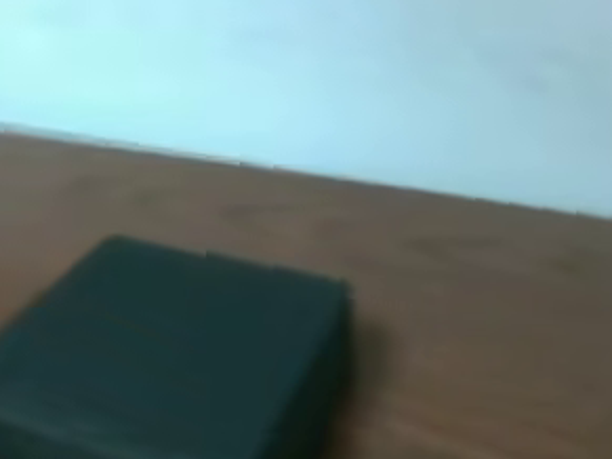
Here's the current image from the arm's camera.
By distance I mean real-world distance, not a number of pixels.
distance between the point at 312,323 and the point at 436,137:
34.4 centimetres.
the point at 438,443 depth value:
45.5 centimetres.
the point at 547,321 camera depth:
55.5 centimetres.
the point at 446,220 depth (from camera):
69.0 centimetres.
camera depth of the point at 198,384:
39.9 centimetres.
